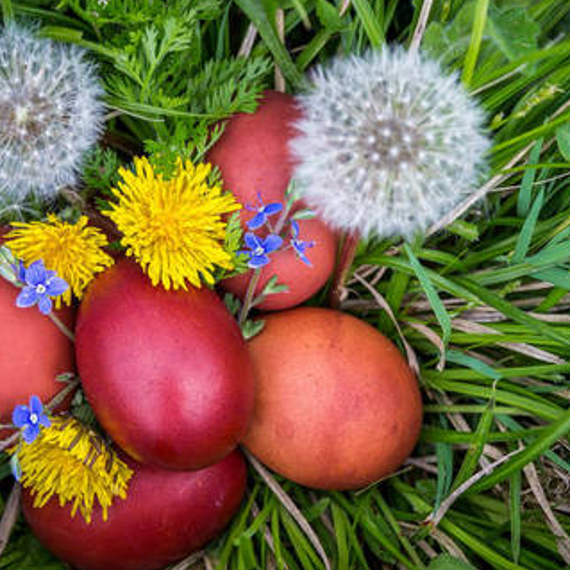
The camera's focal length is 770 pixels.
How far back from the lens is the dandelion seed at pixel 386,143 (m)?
Roughly 0.180 m from the viewpoint.
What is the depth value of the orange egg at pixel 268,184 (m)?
Maybe 0.206 m.
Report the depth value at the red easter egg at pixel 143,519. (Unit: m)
Approximately 0.203 m.
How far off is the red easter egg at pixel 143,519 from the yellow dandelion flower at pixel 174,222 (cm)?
8.1 cm or so.
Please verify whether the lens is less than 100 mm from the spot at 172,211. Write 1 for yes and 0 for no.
0
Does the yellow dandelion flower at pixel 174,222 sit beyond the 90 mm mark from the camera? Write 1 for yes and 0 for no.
1
